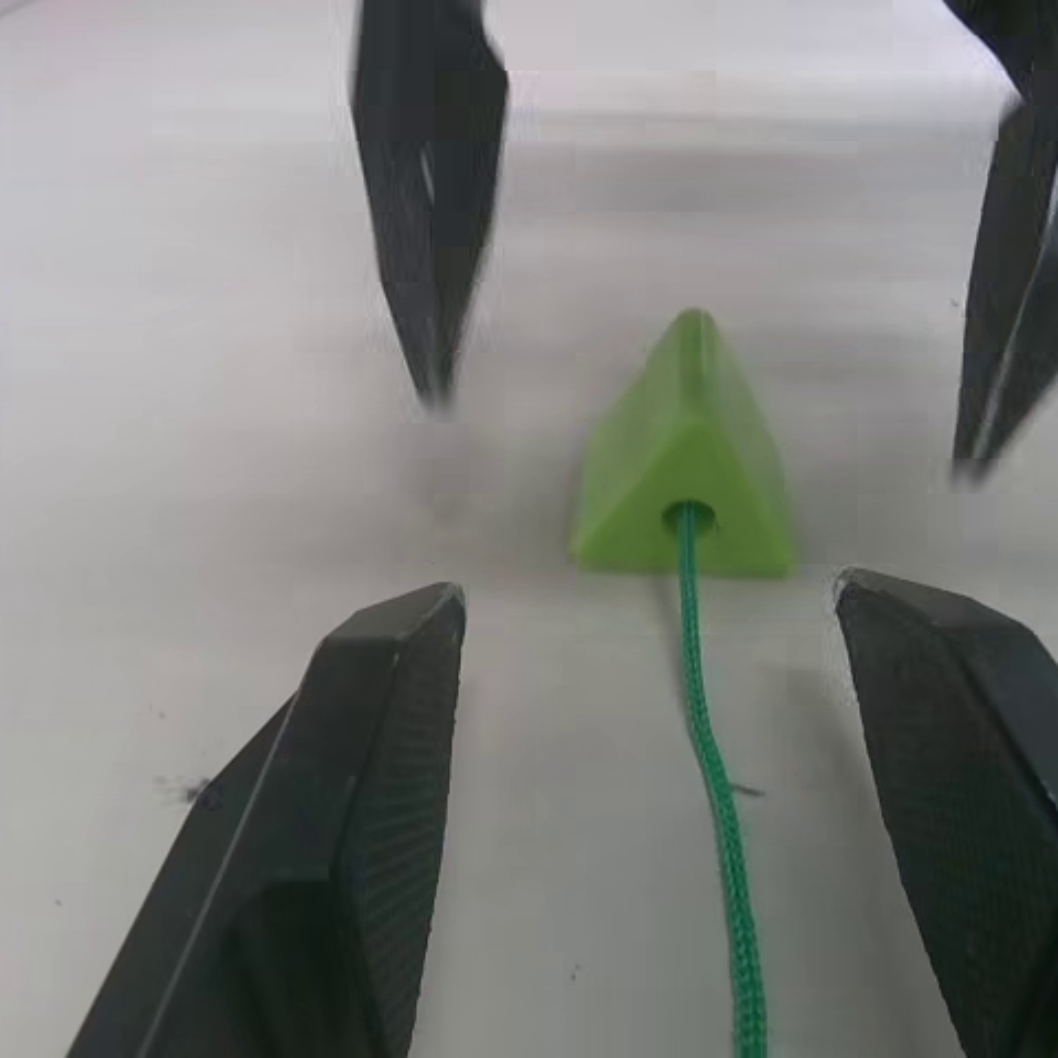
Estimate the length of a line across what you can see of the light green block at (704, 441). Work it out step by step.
Physical span ≈ 2.9 cm
Opposite edges: (592, 436), (775, 445)
Apparent span = √((775 − 592)² + (445 − 436)²) = 183 px
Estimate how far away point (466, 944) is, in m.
0.089
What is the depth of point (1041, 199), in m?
0.094
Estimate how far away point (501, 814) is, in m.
0.100
